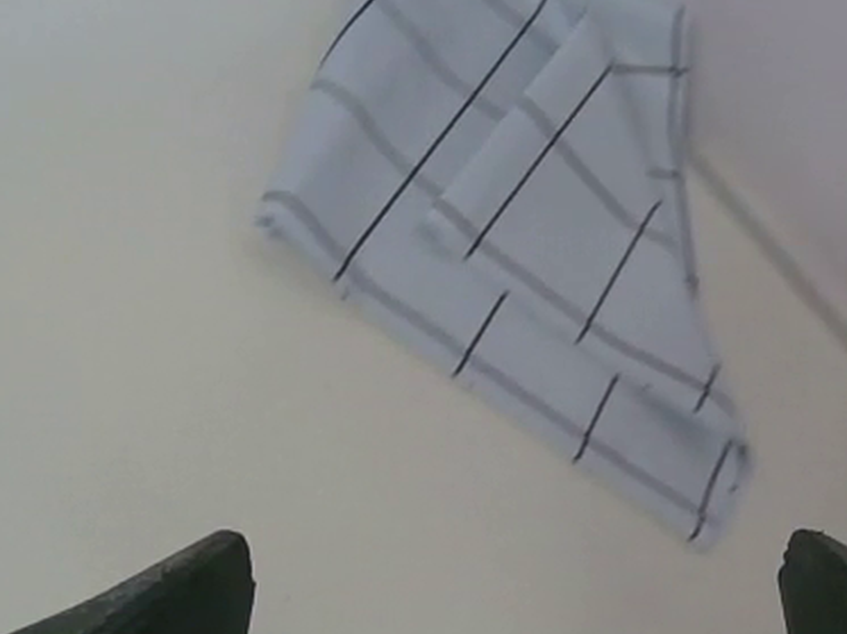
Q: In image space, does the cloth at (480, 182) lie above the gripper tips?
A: Yes.
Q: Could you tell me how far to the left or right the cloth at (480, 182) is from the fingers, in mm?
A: 23 mm left.
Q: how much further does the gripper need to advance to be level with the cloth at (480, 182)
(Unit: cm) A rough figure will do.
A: About 38 cm.
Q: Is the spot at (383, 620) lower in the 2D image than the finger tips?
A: Yes.
